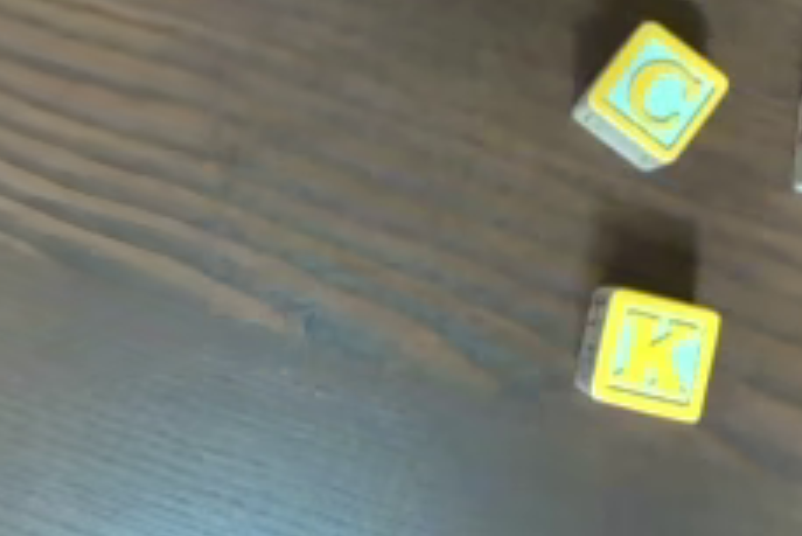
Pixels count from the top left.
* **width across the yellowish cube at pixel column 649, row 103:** 3.0 cm
